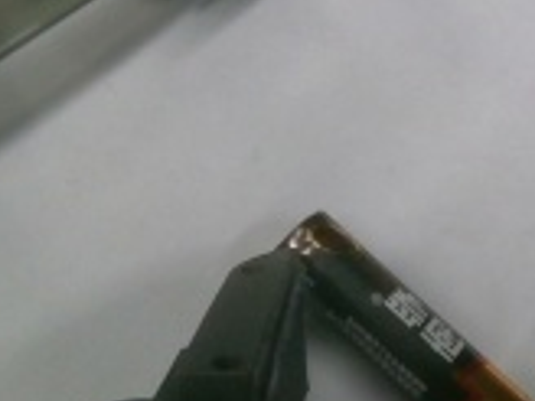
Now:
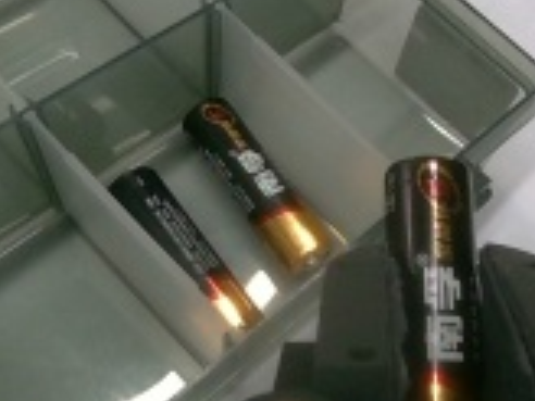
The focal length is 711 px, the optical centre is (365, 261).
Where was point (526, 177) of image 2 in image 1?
out of view
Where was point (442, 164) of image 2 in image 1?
moved
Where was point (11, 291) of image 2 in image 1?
out of view
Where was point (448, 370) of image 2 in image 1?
moved
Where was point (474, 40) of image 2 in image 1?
out of view
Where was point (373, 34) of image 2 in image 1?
out of view
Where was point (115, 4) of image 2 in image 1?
out of view
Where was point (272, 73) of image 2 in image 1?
out of view
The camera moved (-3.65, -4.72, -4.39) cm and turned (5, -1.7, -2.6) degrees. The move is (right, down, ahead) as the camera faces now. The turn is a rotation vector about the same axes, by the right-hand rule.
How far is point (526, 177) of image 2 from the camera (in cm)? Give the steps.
Match in image 1: out of view, so can't triangulate
Depth ≈ 20.8 cm
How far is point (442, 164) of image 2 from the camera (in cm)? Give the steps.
Match in image 1: it moved, so can't triangulate
Depth ≈ 9.4 cm
